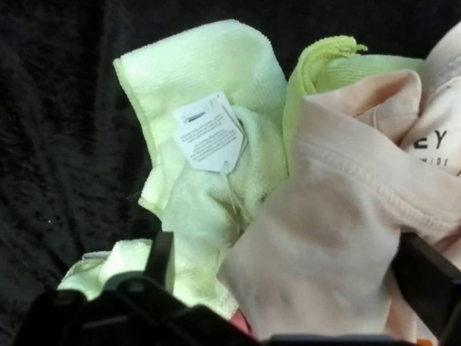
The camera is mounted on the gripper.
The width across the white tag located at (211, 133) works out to 3.8 centimeters.
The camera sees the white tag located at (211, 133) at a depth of 24.0 centimeters.
